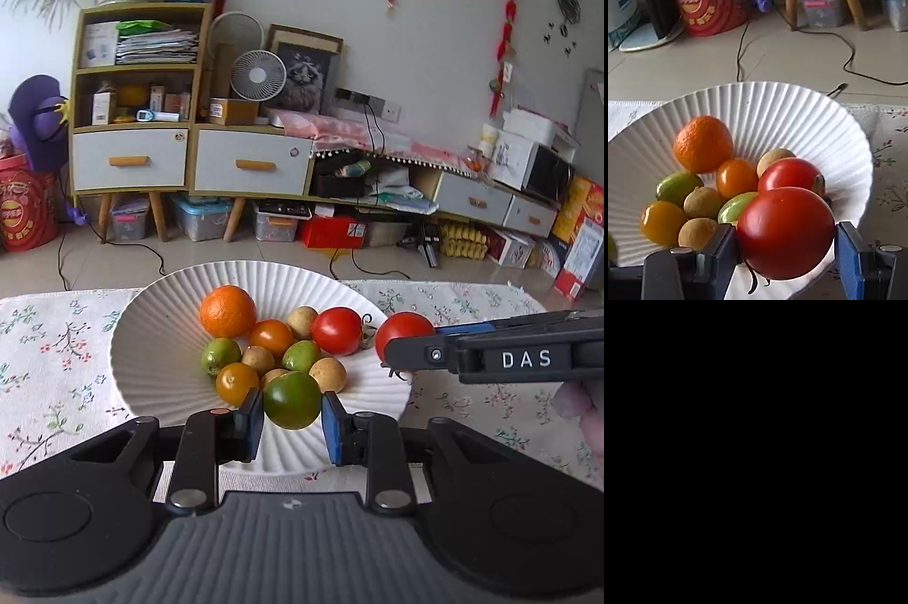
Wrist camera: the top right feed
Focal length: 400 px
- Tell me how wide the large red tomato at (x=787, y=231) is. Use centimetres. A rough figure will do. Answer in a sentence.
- The true width of the large red tomato at (x=787, y=231) is 3 cm.
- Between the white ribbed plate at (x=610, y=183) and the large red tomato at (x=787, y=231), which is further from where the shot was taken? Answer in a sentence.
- For the large red tomato at (x=787, y=231) versus the white ribbed plate at (x=610, y=183), the deeper object is the white ribbed plate.
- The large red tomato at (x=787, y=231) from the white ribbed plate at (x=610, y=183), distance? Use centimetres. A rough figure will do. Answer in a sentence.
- Measured point to point, the large red tomato at (x=787, y=231) and the white ribbed plate at (x=610, y=183) are 19 cm apart.
